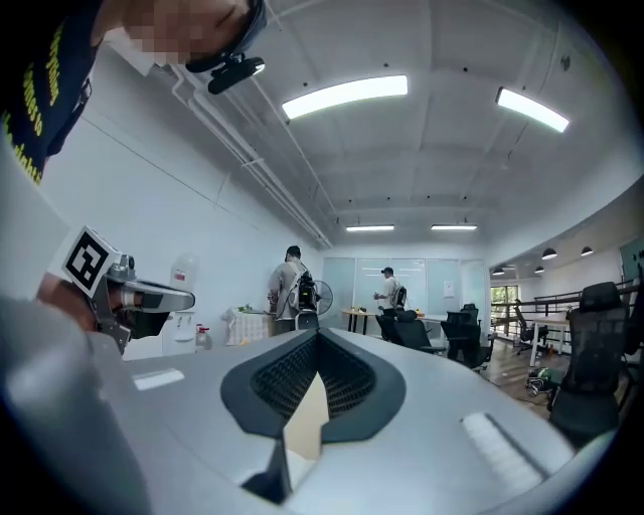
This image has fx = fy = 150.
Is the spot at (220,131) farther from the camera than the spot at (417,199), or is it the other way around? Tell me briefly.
The spot at (417,199).

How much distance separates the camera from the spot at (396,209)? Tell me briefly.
The spot at (396,209) sits about 3.66 m away.

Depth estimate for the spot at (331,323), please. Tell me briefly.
4.39 m.

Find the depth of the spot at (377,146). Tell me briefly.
The camera is 2.32 m from the spot at (377,146).

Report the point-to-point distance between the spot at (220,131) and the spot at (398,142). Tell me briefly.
Roughly 2.74 m in a straight line.

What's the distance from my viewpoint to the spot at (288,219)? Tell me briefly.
The camera is 3.53 m from the spot at (288,219).

